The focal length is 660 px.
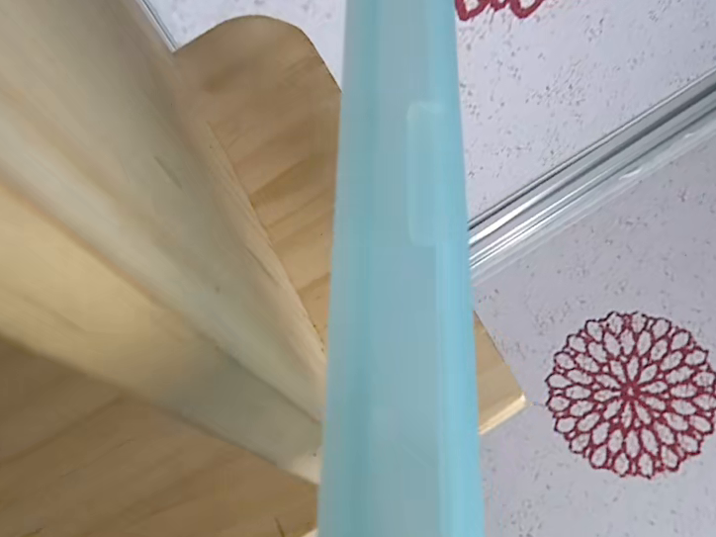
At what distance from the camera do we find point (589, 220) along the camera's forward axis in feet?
2.469

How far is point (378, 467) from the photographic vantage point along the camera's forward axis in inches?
3.01

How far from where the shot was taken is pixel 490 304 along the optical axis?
0.745 meters

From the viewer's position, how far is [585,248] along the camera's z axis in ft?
2.423

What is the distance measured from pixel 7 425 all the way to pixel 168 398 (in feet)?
0.596

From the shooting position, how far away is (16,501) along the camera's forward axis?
0.233 metres

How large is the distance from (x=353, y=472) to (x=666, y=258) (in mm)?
716

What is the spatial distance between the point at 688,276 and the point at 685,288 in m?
0.013

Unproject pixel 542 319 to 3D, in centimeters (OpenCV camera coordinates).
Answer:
(20.4, 5.5, 72.0)

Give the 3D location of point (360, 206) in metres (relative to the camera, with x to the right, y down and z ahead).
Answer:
(0.001, -0.007, 0.097)

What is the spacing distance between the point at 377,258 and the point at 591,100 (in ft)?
2.145

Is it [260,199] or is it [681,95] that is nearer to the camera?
[260,199]

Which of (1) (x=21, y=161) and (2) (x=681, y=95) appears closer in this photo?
(1) (x=21, y=161)

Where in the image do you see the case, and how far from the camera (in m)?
[400, 421], 0.079 m

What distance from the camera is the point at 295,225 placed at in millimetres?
259

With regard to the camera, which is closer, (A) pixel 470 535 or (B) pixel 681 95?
(A) pixel 470 535

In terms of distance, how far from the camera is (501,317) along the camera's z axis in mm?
734

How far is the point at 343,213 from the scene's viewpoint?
0.098m
